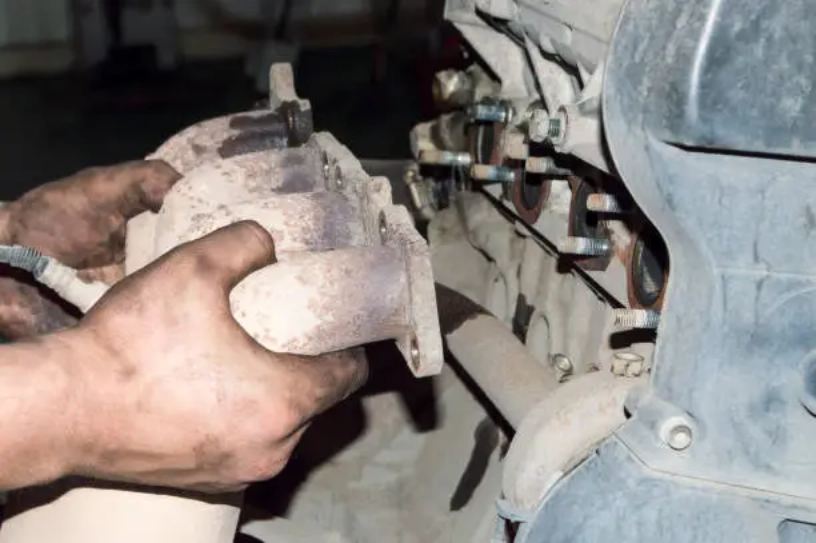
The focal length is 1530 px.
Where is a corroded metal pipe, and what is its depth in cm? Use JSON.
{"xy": [494, 356], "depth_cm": 100.6}
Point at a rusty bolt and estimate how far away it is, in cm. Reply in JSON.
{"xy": [444, 158], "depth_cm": 115.2}
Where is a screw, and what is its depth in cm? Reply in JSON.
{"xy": [586, 246], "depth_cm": 90.6}
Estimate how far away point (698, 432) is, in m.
0.73
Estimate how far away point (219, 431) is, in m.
0.75
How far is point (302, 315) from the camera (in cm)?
77.4
